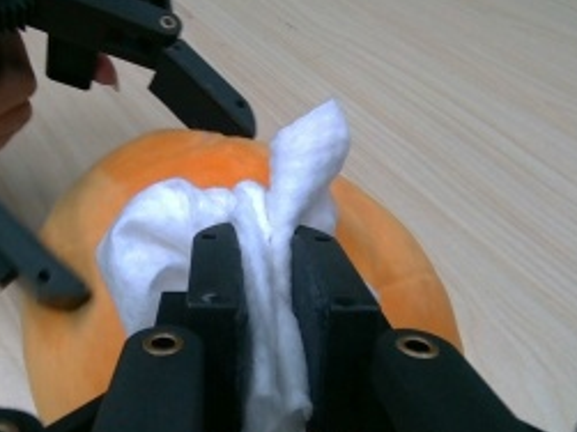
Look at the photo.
Quick check: how far is the crumpled white wipe at (x=219, y=217) from the fruit at (x=396, y=267)?
A: 0.026m
B: 0.051m
Answer: B
Camera-to-point (x=166, y=26) range?
A: 0.109m
B: 0.160m
Answer: B
Camera-to-fruit at (x=396, y=267) range?
A: 0.222m
B: 0.128m
Answer: B
How much further away from here is point (x=470, y=230) than point (x=17, y=270)?
A: 0.150m
B: 0.309m
Answer: A
I'm wondering how far point (x=412, y=371) is from point (x=166, y=26).
A: 0.281m
B: 0.196m
C: 0.403m
D: 0.137m
Answer: D
Distance from camera: which is greater, point (x=102, y=196) or point (x=309, y=272)?
A: point (x=309, y=272)
B: point (x=102, y=196)
Answer: B
